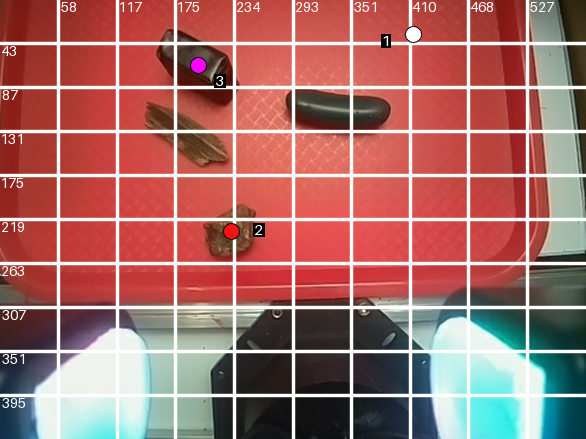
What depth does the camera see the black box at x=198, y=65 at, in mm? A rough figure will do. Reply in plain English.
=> Roughly 259 mm from the viewpoint.
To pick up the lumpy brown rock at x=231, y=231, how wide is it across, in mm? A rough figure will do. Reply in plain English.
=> I'd estimate 37 mm.
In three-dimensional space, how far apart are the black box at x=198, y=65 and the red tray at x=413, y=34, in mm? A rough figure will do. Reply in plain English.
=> Just about 167 mm.
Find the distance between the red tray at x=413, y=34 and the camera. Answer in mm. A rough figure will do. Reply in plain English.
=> I'd say 299 mm.
